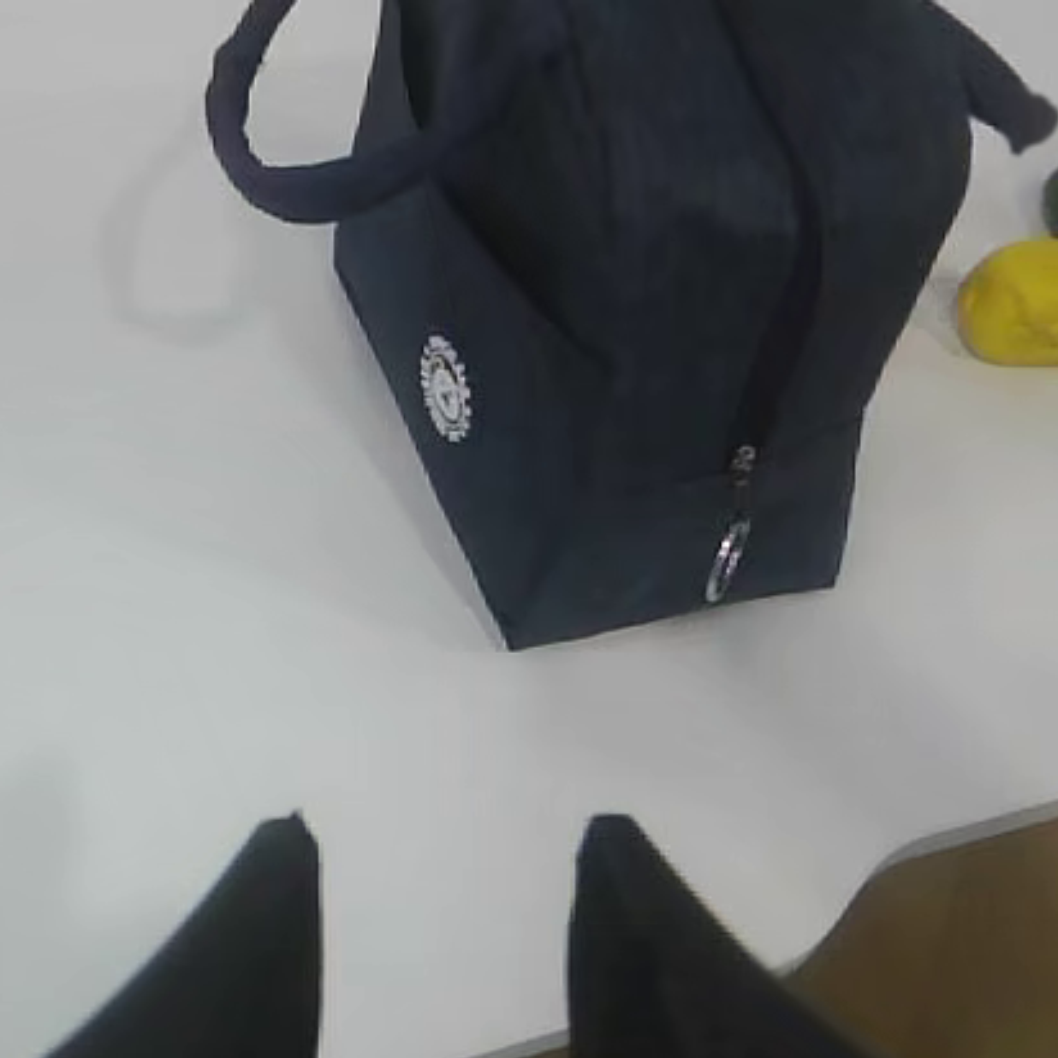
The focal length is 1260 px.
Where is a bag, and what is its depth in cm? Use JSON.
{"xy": [643, 229], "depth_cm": 31.9}
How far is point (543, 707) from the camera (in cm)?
43.1
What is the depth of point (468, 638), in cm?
44.6
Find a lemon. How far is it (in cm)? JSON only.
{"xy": [1049, 301], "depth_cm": 50.6}
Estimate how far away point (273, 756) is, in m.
0.417
